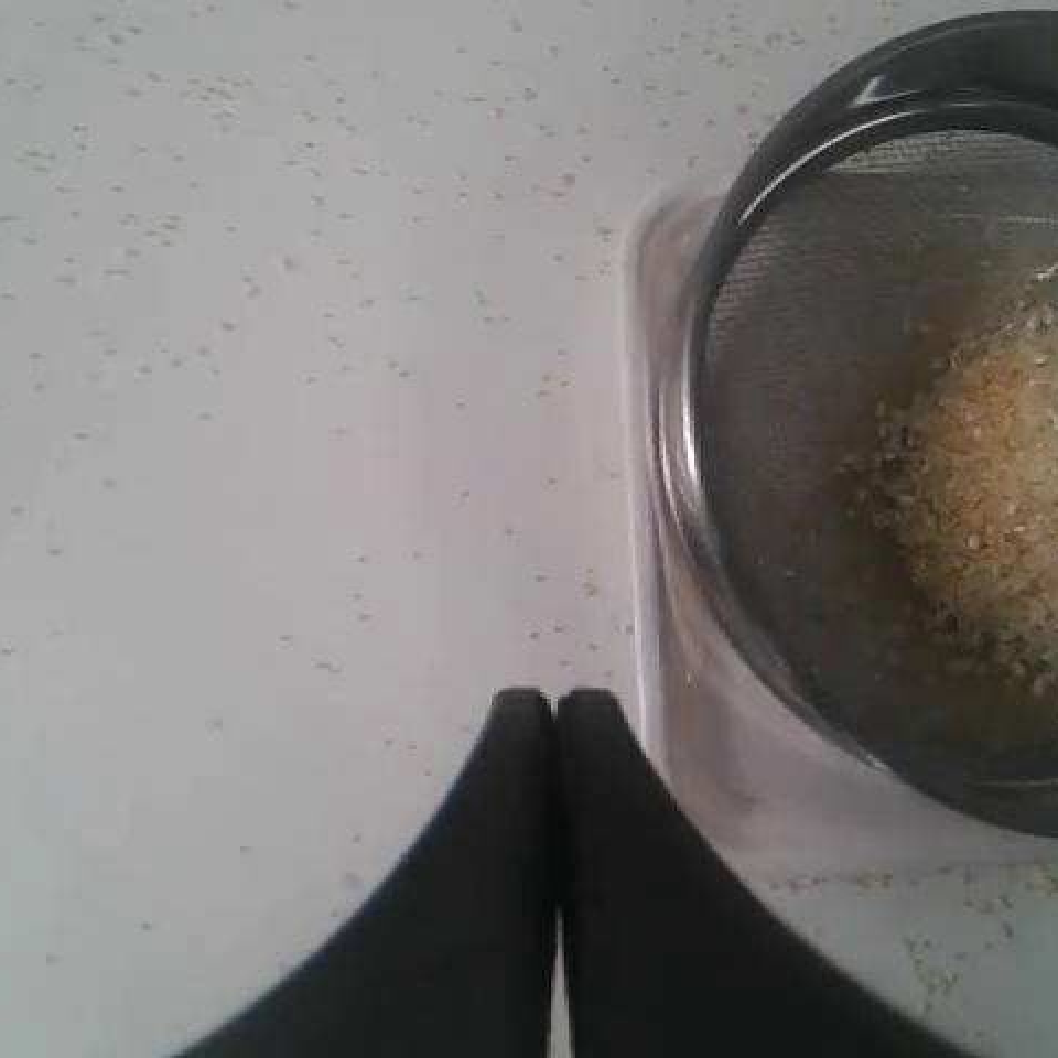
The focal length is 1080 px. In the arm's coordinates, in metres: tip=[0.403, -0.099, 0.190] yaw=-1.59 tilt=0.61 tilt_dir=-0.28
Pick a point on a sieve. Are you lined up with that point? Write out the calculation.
Sieve: at (997, 159)
Going straight down, the gripper lands at: (420, 747)
Error right in the image ≈ 0.167 m
Error up in the image ≈ 0.174 m
Image right, in the arm's axes = (cos(yaw), sin(yaw)) = (cos(-1.59), sin(-1.59)) = (-0.019, -1.000)
Image up, in the arm's axes = (-sin(yaw), cos(yaw)) = (1.000, -0.019)
Move = error right · image right + error up · image up = 0.167 · (-0.019, -1.000) + 0.174 · (1.000, -0.019) = (0.171, -0.170) m
Target = tip + move = (0.403, -0.099) + (0.171, -0.170) = (0.574, -0.269) m
Distance to move = √(0.171² + (-0.170)²) = 0.241 m
Lined up (within 0.02 m)? 0.241 ≥ 0.02, so no
